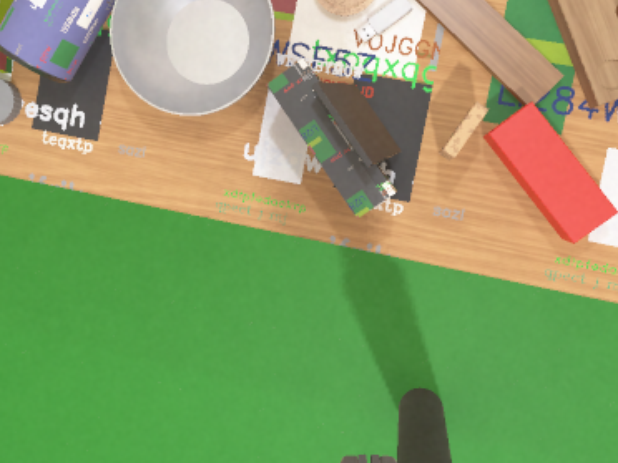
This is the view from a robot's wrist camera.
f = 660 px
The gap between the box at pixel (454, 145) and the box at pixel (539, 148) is 1.1 cm.
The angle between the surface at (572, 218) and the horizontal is 0°.
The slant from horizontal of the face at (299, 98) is 0°.
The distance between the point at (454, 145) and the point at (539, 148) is 6.8 cm.
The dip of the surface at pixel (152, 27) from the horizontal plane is 43°.
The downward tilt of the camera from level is 80°.
